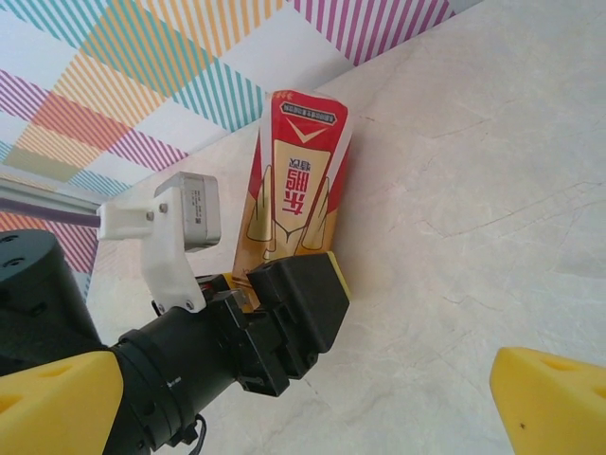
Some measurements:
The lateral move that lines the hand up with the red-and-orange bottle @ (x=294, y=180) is 5 mm left.
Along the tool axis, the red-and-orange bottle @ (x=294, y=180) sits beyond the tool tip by 168 mm.
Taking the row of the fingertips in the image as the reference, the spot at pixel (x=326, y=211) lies above it.
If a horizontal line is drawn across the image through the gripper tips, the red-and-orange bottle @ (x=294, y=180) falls above it.
